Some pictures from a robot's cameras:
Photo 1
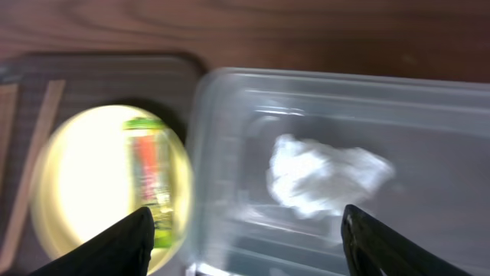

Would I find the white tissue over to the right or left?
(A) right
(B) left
A
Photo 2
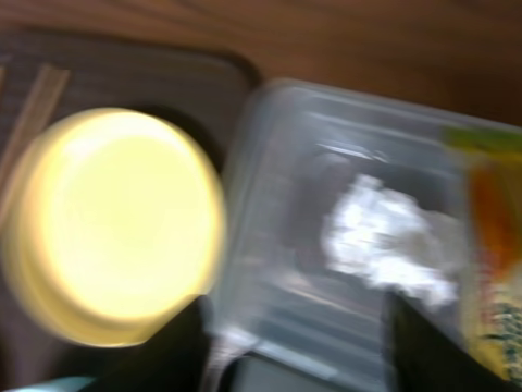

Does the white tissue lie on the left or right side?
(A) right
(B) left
A
